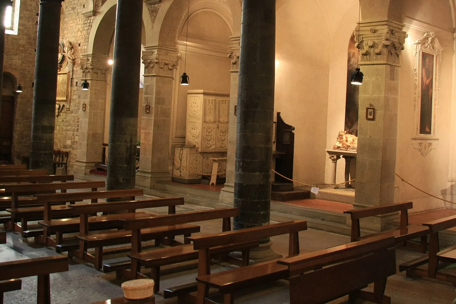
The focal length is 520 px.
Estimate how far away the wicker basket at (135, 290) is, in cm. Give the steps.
Endpoints: (121, 288), (154, 285)
Physical size ≈ 17.5 cm
Size in pixels = √((154 − 121)² + (288 − 285)²) = 33 px
Depth = focal length × physical size / size in pixels = 520 × 17.5 / 33 = 275.8 cm
